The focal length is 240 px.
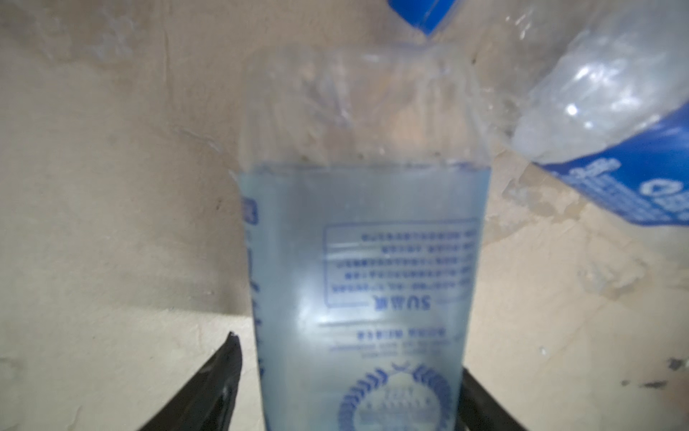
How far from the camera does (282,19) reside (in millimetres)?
84

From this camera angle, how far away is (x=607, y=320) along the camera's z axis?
141 mm

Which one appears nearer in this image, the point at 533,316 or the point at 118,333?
the point at 118,333

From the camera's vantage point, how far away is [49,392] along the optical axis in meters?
0.104

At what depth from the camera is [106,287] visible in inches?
3.82

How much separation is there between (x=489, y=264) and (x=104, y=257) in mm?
170

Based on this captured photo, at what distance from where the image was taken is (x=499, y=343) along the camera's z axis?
0.133 m

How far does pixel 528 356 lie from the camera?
0.456 feet

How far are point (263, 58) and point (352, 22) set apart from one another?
0.034 meters

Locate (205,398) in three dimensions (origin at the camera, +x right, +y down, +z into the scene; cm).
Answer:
(-3.5, 5.0, 6.8)

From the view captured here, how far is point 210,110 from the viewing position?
3.45 inches

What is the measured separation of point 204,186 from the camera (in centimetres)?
9.3

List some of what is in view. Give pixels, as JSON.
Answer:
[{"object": "clear plastic bottle", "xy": [358, 279]}]

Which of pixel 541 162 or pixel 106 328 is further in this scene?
pixel 106 328

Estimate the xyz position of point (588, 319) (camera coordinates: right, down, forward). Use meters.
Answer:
(0.149, 0.060, 0.139)

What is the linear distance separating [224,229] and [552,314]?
17.7 cm

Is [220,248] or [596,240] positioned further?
[596,240]
